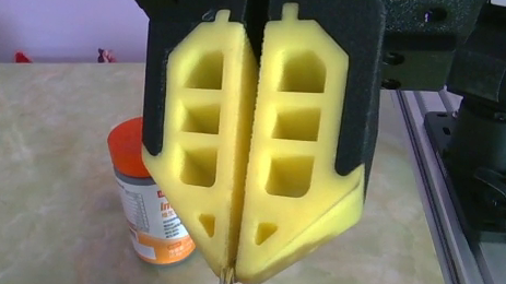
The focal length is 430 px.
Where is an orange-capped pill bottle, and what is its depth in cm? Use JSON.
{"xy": [163, 241], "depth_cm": 32.0}
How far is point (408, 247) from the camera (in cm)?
33.6
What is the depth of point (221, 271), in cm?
10.2
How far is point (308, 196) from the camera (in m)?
0.095
